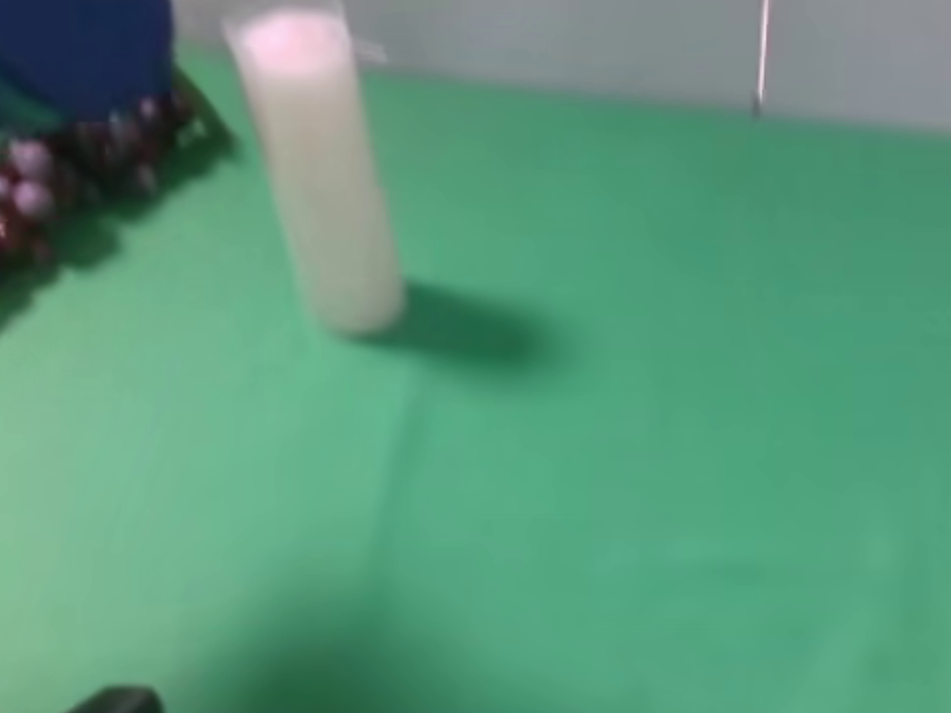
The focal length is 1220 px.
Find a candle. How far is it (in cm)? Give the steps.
Position in the image: (320, 169)
Edge pixels: (268, 180), (374, 150)
Span in the image = √((374 - 268)² + (180 - 150)²) = 110 px
True span ≈ 5.0 cm
Depth = focal length × true span / span in the image = 1220 × 5.0 / 110 = 55.5 cm
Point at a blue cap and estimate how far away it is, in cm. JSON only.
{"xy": [55, 19], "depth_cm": 28.3}
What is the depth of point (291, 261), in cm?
65.5
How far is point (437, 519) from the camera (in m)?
0.525
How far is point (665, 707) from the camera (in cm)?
45.4
